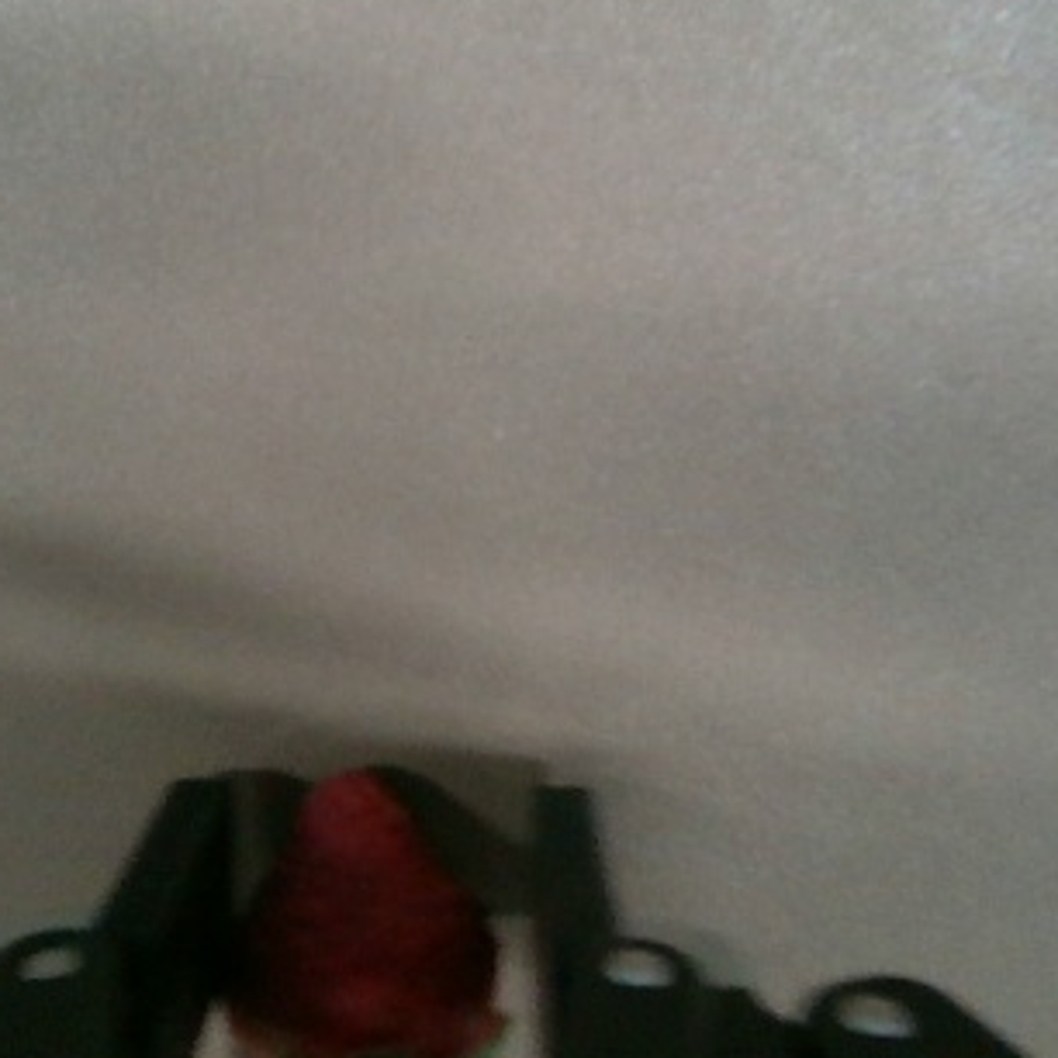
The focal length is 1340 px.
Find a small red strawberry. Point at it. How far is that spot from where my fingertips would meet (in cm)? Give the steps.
Where the fingertips would meet: at (379, 912), depth ~ 16.4 cm
Small red strawberry: at (364, 1021), depth ~ 13.9 cm
Forward = object depth - fingertip depth = 13.9 - 16.4 = -2.5 cm
Right of the fingertips ~ 0.0 cm
Down from the fingertips ~ 0.2 cm
Distance = sqrt(forward**2 + right**2 + down**2) = sqrt((-2.5)**2 + 0.0**2 + 0.2**2) = 2.5 cm
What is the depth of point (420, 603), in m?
0.15
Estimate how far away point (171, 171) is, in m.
0.14
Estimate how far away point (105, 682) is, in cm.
15.3
